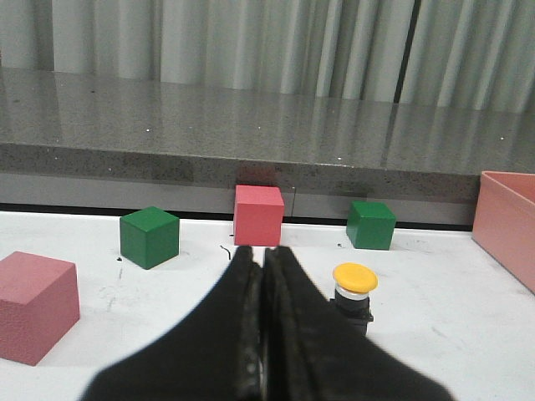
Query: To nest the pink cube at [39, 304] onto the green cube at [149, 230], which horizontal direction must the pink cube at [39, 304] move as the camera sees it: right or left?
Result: right
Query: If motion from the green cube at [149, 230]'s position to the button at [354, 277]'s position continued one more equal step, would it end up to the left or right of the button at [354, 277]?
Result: right
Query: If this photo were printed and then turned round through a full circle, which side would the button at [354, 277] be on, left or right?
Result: right
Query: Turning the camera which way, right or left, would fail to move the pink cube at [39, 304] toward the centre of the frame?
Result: right
